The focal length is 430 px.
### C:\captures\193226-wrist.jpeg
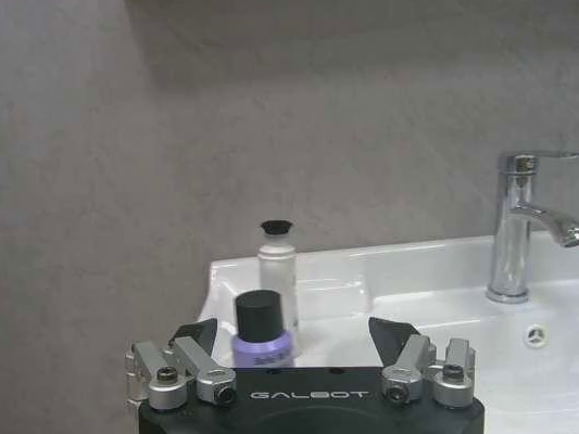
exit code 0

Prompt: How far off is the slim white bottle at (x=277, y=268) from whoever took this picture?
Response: 0.426 meters

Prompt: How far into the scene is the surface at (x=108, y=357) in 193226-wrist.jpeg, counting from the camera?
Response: 0.622 meters

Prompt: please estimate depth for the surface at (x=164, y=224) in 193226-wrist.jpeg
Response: 0.588 meters

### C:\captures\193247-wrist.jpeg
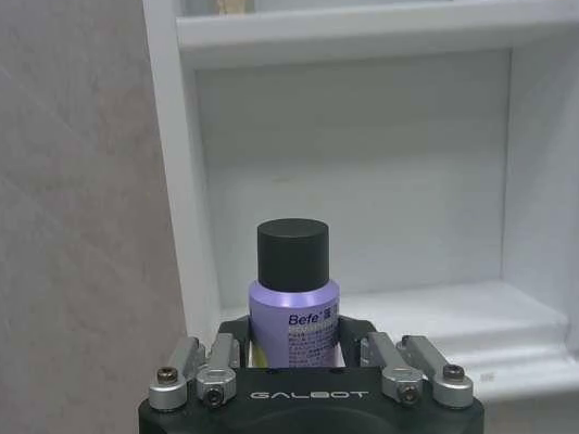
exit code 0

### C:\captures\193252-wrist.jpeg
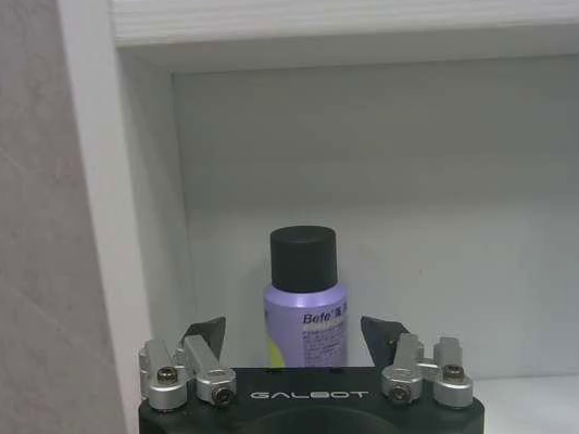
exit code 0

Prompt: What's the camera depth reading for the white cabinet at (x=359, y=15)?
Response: 0.151 meters

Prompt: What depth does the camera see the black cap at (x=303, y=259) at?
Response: 0.202 meters

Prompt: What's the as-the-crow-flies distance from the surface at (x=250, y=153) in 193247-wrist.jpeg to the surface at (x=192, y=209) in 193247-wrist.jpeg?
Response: 0.106 meters

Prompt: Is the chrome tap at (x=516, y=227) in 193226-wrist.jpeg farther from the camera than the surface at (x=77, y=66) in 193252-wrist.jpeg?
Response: yes

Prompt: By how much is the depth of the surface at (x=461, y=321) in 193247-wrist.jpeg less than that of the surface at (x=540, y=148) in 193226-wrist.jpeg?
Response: 0.267 meters

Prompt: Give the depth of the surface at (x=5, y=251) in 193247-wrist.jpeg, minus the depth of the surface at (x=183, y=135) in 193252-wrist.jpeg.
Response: 0.103 meters

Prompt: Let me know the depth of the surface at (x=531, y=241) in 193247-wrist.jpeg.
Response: 0.347 meters

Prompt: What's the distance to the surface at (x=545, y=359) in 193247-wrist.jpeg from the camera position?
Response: 0.304 meters

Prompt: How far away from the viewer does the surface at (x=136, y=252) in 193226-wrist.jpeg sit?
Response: 0.594 meters

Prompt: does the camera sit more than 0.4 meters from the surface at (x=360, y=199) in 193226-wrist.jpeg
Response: yes

